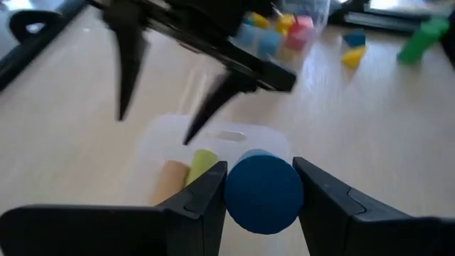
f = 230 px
With respect to the yellow block at 351,59, the blue cylinder at 263,185 is positioned to the left in the frame.
Toward the yellow block at 351,59, the blue cylinder at 263,185 must move in the image in this vertical direction: up.
With the yellow block at 351,59 as reference, camera depth of the blue cylinder at 263,185: closer.
